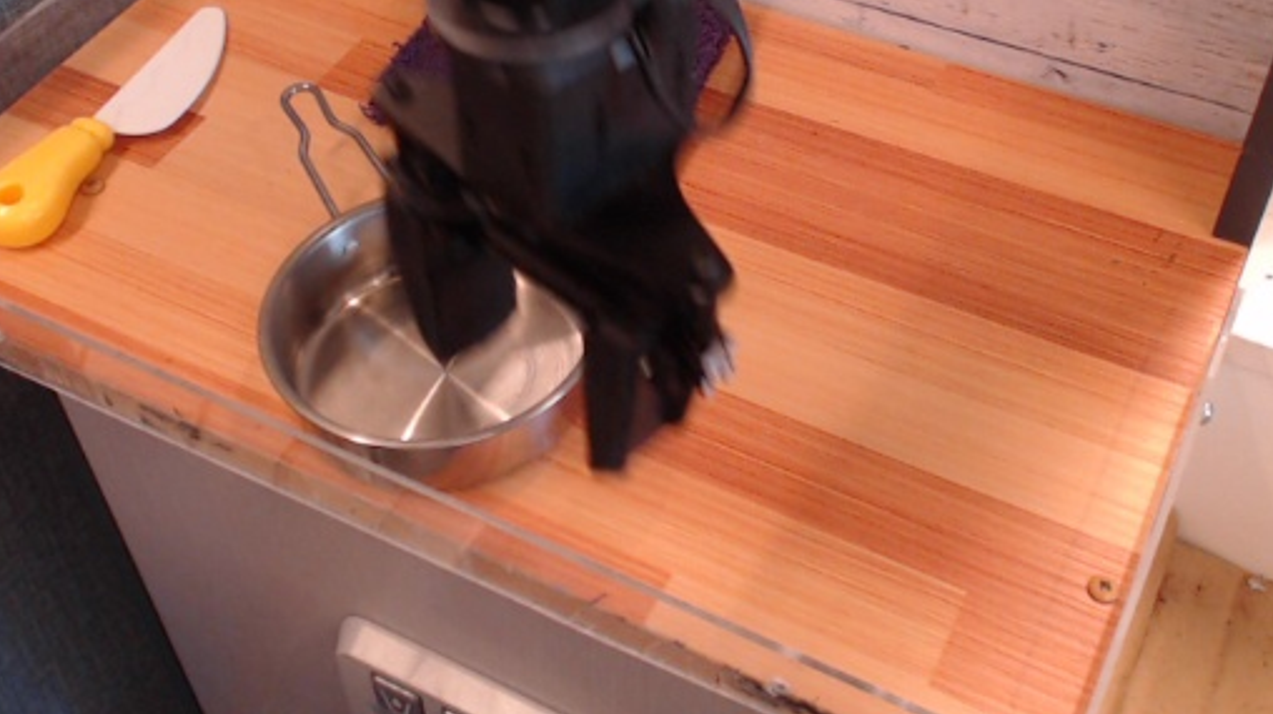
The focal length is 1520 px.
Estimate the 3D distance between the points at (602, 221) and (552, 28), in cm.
4.6
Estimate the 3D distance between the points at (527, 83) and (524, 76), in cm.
0.2
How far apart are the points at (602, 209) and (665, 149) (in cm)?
2.4
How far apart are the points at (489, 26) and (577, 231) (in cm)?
4.8
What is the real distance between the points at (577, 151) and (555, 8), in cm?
3.7
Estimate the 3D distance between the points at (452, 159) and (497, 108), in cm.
2.9
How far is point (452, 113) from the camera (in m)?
0.338
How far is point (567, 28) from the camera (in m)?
0.282
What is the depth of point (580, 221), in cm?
31.0
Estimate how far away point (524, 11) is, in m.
0.282
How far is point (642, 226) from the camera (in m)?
0.308
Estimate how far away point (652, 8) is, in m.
0.303
